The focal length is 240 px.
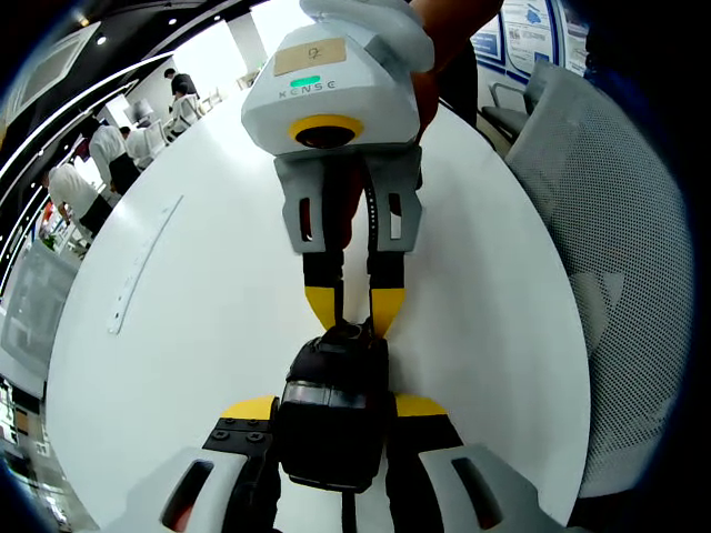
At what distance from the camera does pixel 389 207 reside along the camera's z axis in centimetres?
12.8

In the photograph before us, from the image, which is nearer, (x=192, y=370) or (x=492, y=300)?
(x=492, y=300)

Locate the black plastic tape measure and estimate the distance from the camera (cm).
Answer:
[333,433], 7.2 cm

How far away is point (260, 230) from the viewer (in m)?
0.263

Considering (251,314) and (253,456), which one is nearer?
(253,456)

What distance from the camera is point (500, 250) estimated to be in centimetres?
18.4

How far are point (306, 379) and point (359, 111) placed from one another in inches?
4.07

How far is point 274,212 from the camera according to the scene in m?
0.274

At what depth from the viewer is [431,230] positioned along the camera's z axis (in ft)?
0.692

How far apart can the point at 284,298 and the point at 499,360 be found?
0.187 m

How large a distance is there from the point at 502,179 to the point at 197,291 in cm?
40.0

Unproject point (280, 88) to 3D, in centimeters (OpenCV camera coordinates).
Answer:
(-2.4, -7.1, 6.3)

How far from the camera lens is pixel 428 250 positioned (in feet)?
0.660

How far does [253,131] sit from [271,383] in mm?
172

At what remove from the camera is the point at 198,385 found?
7.05 inches

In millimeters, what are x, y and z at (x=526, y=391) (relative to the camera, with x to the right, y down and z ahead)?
(136, 82, 123)

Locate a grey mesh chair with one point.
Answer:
(622, 278)

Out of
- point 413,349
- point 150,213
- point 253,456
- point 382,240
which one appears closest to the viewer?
point 253,456

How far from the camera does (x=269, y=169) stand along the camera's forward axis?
1.124ft
